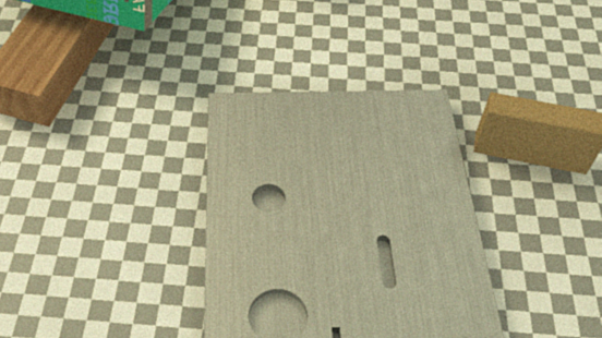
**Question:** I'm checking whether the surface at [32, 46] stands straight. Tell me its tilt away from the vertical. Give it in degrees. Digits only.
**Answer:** 90

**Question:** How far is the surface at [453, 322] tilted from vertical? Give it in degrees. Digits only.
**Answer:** 90

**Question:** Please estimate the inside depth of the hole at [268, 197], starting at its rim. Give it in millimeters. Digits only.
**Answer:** 6

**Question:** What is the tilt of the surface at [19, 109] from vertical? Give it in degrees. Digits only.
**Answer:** 0

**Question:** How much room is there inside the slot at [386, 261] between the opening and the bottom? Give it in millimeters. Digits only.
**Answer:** 5

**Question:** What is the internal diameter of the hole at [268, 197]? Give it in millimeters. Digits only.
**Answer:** 19

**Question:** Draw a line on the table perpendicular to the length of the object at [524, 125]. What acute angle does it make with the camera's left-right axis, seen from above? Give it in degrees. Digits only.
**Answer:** 82

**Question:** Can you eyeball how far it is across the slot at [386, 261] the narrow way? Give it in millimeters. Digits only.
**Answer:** 7

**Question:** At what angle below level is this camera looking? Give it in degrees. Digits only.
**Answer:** 54

